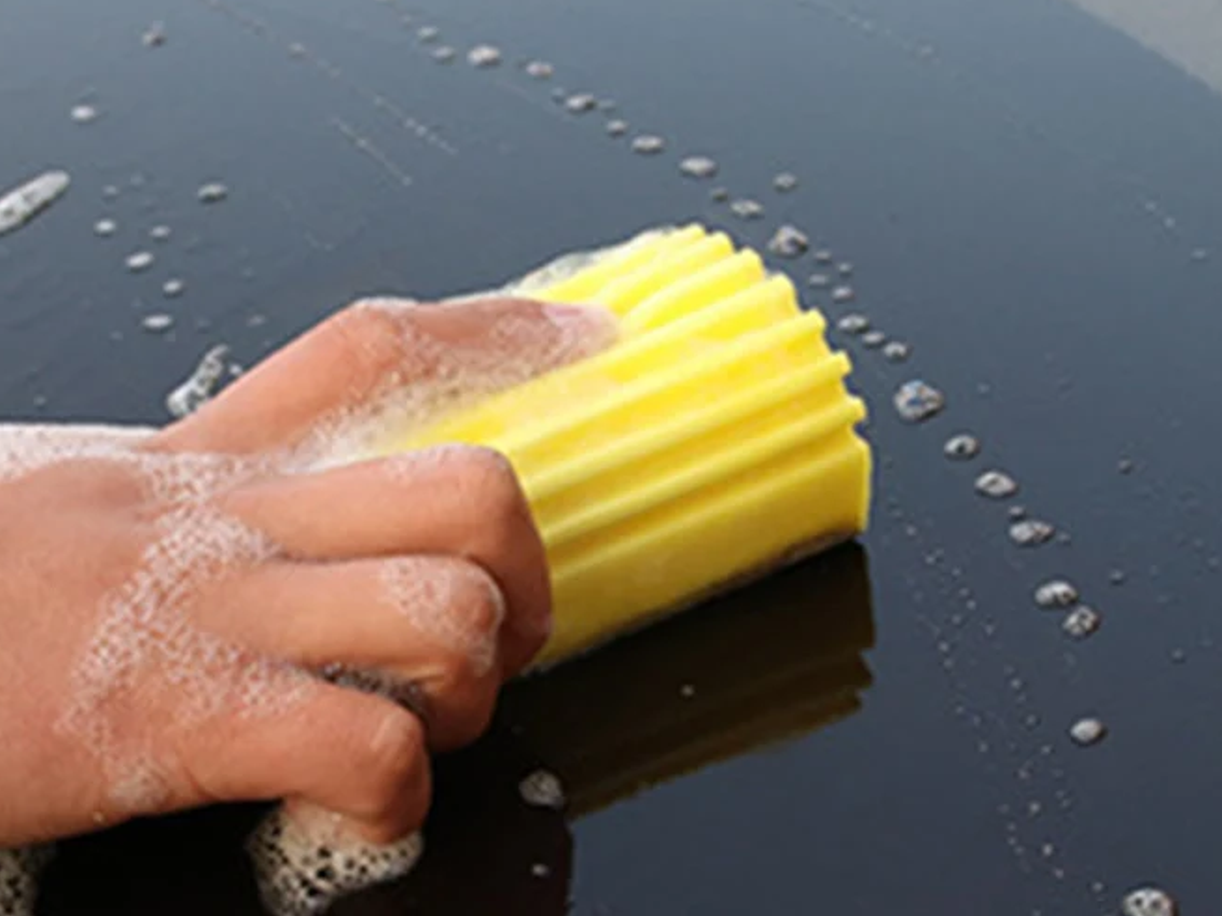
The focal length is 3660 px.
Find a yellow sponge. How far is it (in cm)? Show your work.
Location: (676, 435)
Edge pixels: (538, 663), (784, 278)
Size in the image = √((784 − 538)² + (663 − 278)²) = 457 px
Actual size ≈ 8.5 cm
Distance from the camera = focal length × actual size / size in the image = 3660 × 8.5 / 457 = 68.1 cm
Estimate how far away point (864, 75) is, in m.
0.824
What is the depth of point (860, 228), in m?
0.778
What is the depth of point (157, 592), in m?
0.639
